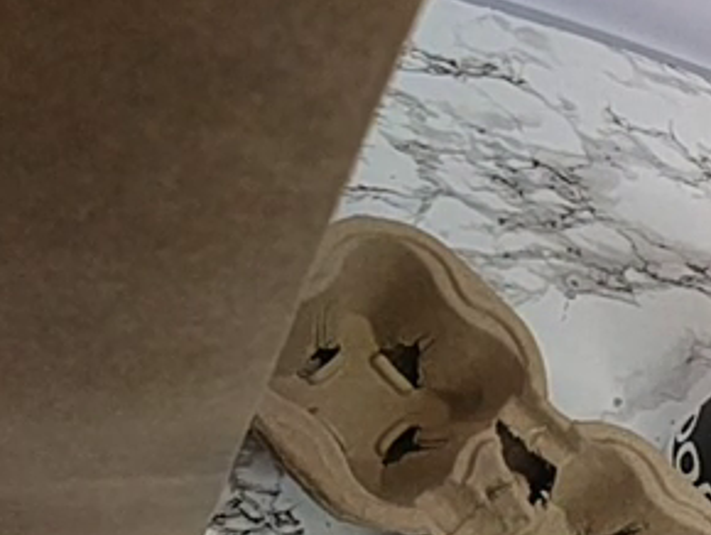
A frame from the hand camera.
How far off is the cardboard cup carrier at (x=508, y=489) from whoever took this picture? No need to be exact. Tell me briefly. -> Measured from the camera, the cardboard cup carrier at (x=508, y=489) is 27 centimeters away.
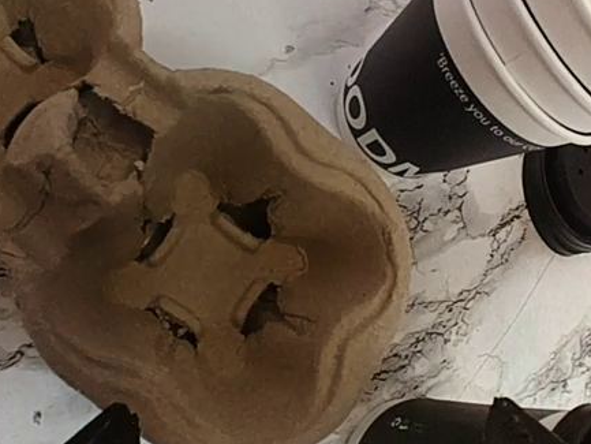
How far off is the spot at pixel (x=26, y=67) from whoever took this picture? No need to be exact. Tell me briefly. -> Measured from the camera, the spot at pixel (x=26, y=67) is 14 centimeters away.
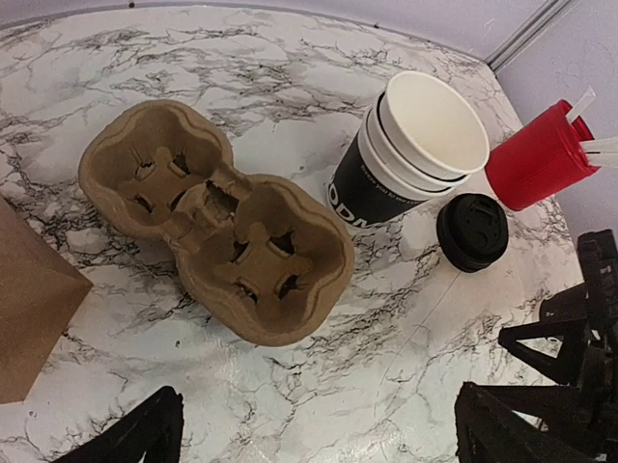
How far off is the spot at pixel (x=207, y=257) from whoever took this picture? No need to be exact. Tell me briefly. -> Measured from the camera, the spot at pixel (x=207, y=257) is 22 centimeters away.
